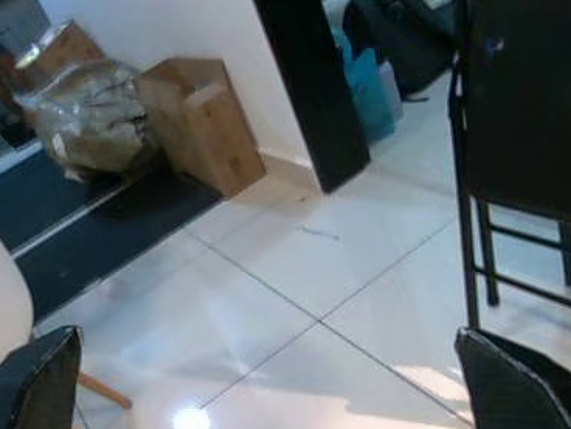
Of the point at (3, 272) and the point at (464, 336), nearest the camera position is the point at (464, 336).
The point at (41, 350) sits 9.1 centimeters from the camera.
From the lens, the point at (505, 386) is about 9.6 centimeters away.
In this photo, of the point at (227, 404) and the point at (559, 409), the one closer to the camera is the point at (559, 409).
The camera is separated from the point at (404, 380) by 114.5 centimeters.
distance from the point at (464, 336) to the point at (41, 350) is roughly 7.3 centimeters
The actual distance between the point at (404, 380) and the point at (505, 386) is close to 109.9 centimeters.
